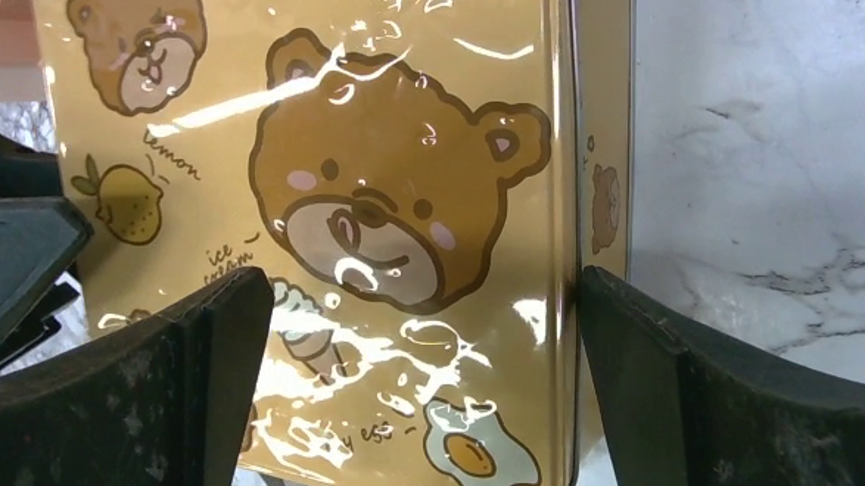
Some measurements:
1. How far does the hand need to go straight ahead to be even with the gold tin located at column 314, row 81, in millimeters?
approx. 46 millimeters
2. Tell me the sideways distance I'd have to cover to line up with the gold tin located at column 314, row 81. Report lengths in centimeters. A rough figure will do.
3 centimeters left
